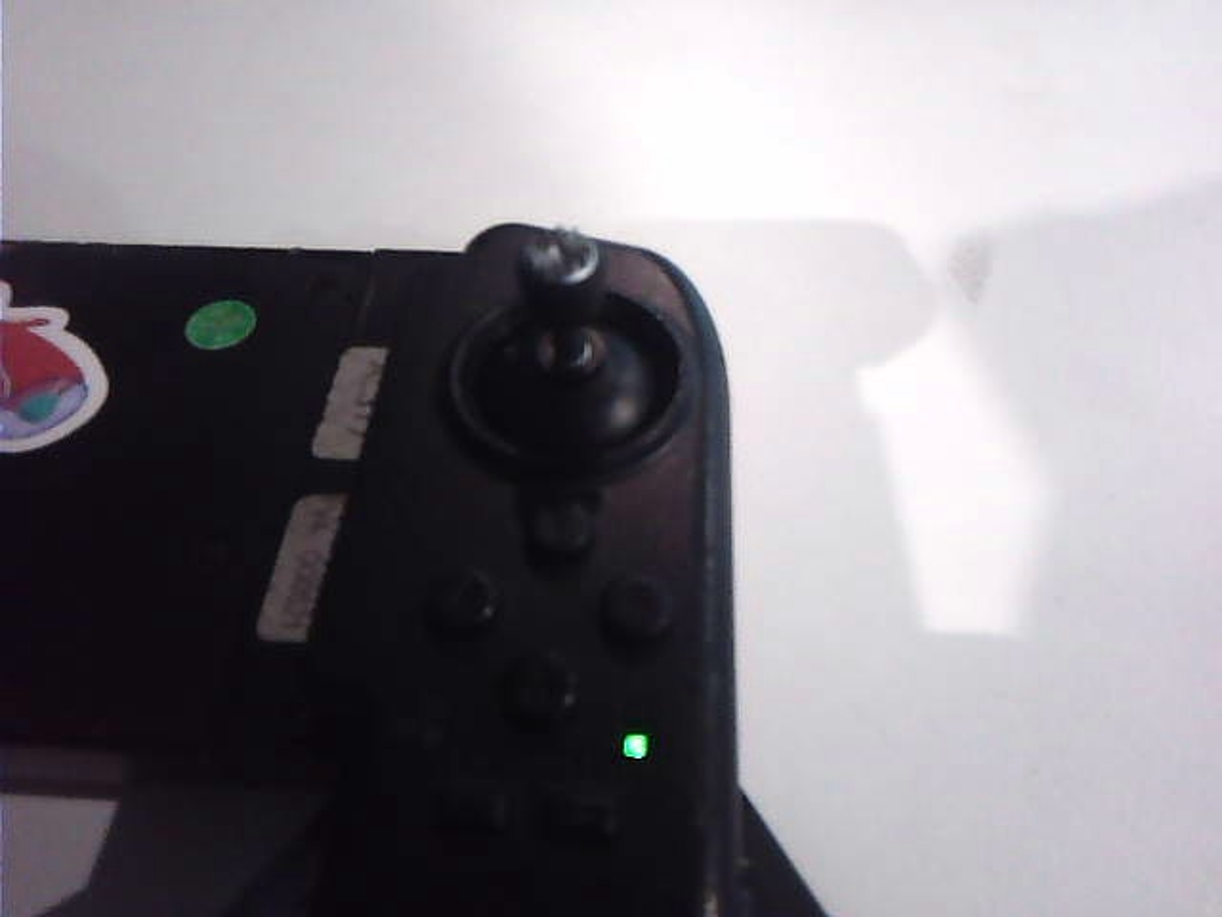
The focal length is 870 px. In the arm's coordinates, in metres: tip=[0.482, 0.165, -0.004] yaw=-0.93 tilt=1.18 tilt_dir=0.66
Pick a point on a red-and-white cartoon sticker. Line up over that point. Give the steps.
Red-and-white cartoon sticker: pixel (52, 381)
Spot straight below the gripper: (540, 794)
Error right in the picture ≈ -0.071 m
Error up in the picture ≈ 0.053 m
Picture right, in the arm's axes = (cos(yaw), sin(yaw)) = (cos(-0.93), sin(-0.93)) = (0.598, -0.802)
Picture up, in the arm's axes = (-sin(yaw), cos(yaw)) = (0.802, 0.598)
Move = error right × picture right + error up × picture up = -0.071 × (0.598, -0.802) + 0.053 × (0.802, 0.598) = (0.000, 0.089) m
Goal = tip + move = (0.482, 0.165) + (0.000, 0.089) = (0.482, 0.254) m
Length of the move = √(0.000² + 0.089²) = 0.089 m
Already lined up (within 0.02 m)? 0.089 ≥ 0.02, so no
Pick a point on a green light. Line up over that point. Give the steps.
Green light: pixel (634, 744)
Spot straight below the gripper: (540, 794)
Error right in the picture ≈ 0.011 m
Error up in the picture ≈ 0.001 m
Picture right, in the arm's axes = (cos(yaw), sin(yaw)) = (cos(-0.93), sin(-0.93)) = (0.598, -0.802)
Picture up, in the arm's axes = (-sin(yaw), cos(yaw)) = (0.802, 0.598)
Move = error right × picture right + error up × picture up = 0.011 × (0.598, -0.802) + 0.001 × (0.802, 0.598) = (0.007, -0.008) m
Goal = tip + move = (0.482, 0.165) + (0.007, -0.008) = (0.489, 0.157) m
Length of the move = √(0.007² + (-0.008)²) = 0.011 m
Already lined up (within 0.02 m)? 0.011 < 0.02, so yes
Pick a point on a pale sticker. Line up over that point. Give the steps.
Pale sticker: pixel (302, 558)
Spot straight below the gripper: (540, 794)
Error right in the picture ≈ -0.030 m
Error up in the picture ≈ 0.025 m
Picture right, in the arm's axes = (cos(yaw), sin(yaw)) = (cos(-0.93), sin(-0.93)) = (0.598, -0.802)
Picture up, in the arm's axes = (-sin(yaw), cos(yaw)) = (0.802, 0.598)
Move = error right × picture right + error up × picture up = -0.030 × (0.598, -0.802) + 0.025 × (0.802, 0.598) = (0.002, 0.039) m
Goal = tip + move = (0.482, 0.165) + (0.002, 0.039) = (0.484, 0.204) m
Length of the move = √(0.002² + 0.039²) = 0.039 m
Already lined up (within 0.02 m)? 0.039 ≥ 0.02, so no
